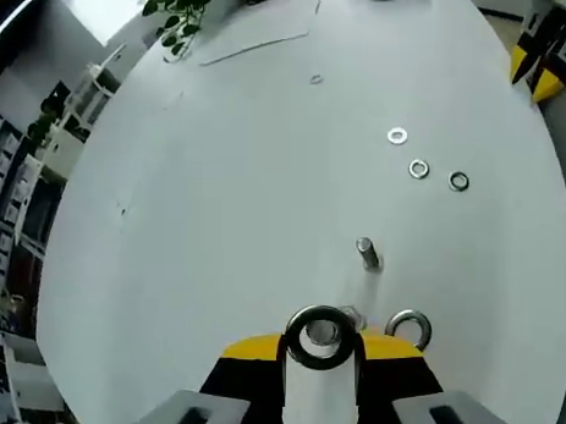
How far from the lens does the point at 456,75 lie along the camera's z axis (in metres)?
0.230

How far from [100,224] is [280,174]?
40.0 cm

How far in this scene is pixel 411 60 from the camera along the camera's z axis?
266 mm

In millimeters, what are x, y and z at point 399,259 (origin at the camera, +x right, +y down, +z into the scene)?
(93, 38, 190)

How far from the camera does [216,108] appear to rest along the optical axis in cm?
38.1

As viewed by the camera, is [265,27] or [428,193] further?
[265,27]

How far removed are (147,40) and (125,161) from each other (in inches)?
126.62

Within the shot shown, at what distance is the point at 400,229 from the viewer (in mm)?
199

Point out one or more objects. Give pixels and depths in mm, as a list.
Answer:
- upright threaded stud (367, 253): 153 mm
- white counter (227, 192): 294 mm
- flat silver steel washer (319, 336): 130 mm

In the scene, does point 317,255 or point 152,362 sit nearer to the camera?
point 317,255

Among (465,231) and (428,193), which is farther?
(428,193)

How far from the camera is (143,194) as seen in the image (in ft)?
1.239

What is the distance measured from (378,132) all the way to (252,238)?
0.550 ft

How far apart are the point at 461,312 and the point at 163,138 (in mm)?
491

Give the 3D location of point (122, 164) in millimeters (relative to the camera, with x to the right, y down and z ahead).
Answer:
(-343, -102, 466)

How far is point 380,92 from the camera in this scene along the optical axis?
263mm

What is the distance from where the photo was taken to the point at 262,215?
26.1 cm

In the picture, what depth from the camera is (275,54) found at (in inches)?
15.21
